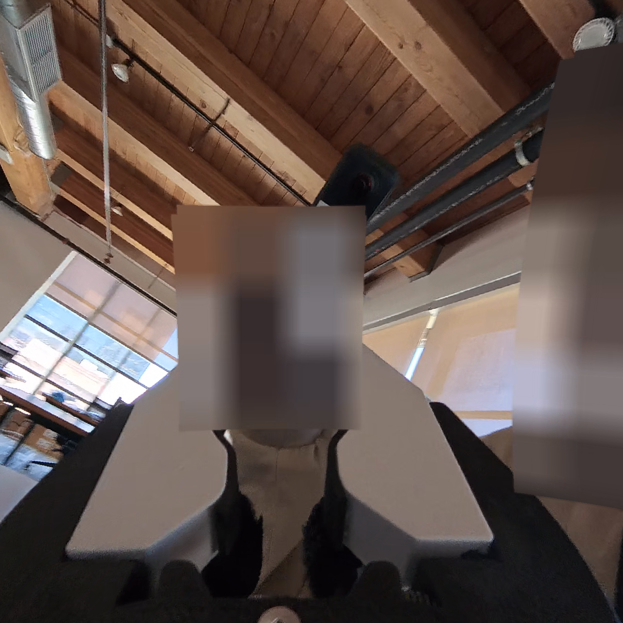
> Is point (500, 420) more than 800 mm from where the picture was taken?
Yep
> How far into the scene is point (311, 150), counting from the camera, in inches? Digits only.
125.8
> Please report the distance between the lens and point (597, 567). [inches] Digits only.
10.4
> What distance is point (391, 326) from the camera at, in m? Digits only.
3.503
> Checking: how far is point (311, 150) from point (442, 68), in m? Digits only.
1.192
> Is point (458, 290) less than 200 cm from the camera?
Nope
